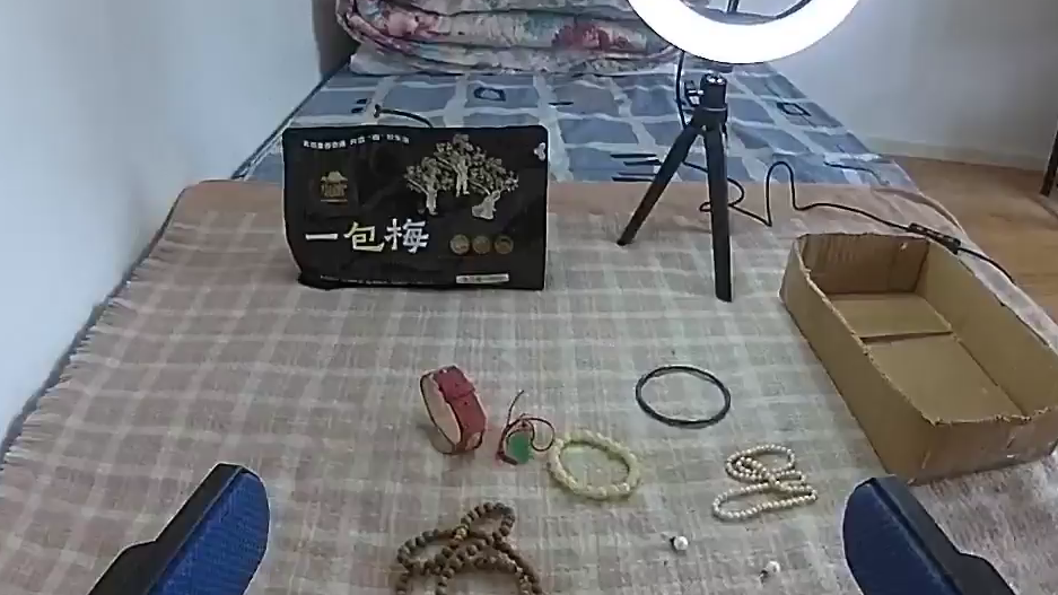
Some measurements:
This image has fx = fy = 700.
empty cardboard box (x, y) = (932, 357)
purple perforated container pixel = No purple perforated container in this image
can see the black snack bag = Yes
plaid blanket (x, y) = (322, 379)
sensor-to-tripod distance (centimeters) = 62
